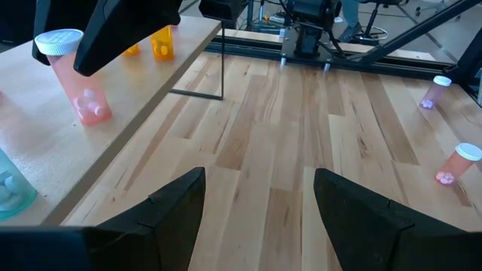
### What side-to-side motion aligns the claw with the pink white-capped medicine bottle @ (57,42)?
Left by 12.3 cm.

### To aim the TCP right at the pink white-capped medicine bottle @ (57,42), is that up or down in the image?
Up.

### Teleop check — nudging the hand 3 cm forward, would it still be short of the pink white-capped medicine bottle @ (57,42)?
Yes.

